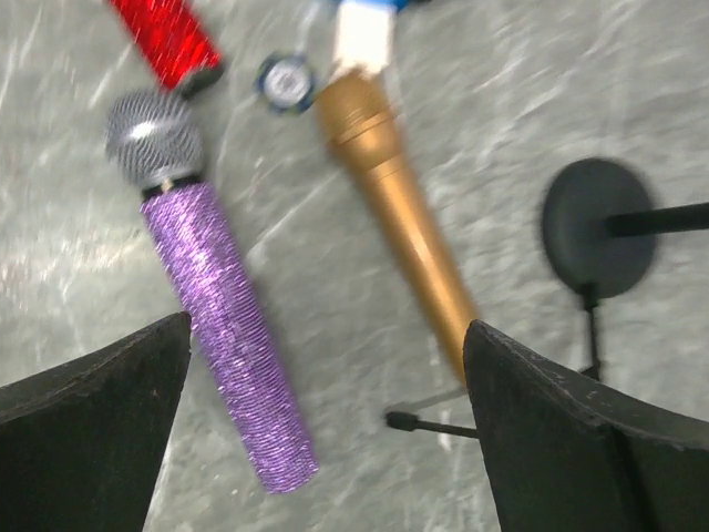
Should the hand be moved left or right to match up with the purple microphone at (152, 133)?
left
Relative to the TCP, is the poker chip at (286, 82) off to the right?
no
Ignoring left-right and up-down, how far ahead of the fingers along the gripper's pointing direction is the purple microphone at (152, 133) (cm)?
about 12.7 centimeters
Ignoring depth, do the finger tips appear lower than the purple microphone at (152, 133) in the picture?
yes
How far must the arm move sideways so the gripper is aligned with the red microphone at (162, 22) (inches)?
3.8 inches to the left
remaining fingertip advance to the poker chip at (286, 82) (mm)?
about 207 millimeters
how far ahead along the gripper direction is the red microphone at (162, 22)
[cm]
about 18.7 centimeters
